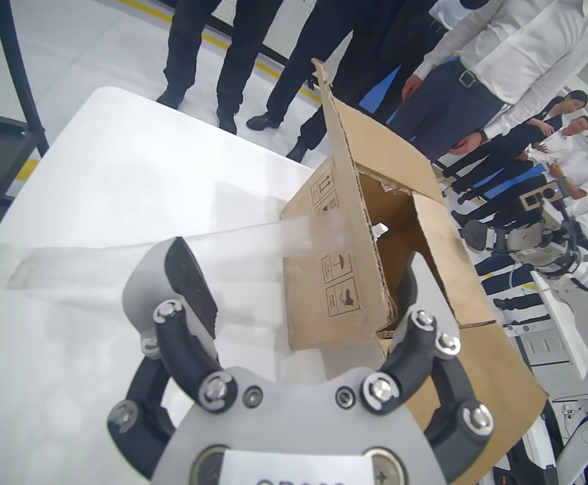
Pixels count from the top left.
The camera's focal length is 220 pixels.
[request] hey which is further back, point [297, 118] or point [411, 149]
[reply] point [297, 118]
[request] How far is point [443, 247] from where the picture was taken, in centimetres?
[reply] 34.2
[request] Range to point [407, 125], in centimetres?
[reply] 111.7
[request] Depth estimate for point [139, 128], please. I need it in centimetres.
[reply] 33.7
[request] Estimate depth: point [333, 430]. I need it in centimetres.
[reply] 5.3
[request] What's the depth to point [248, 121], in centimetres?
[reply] 147.3
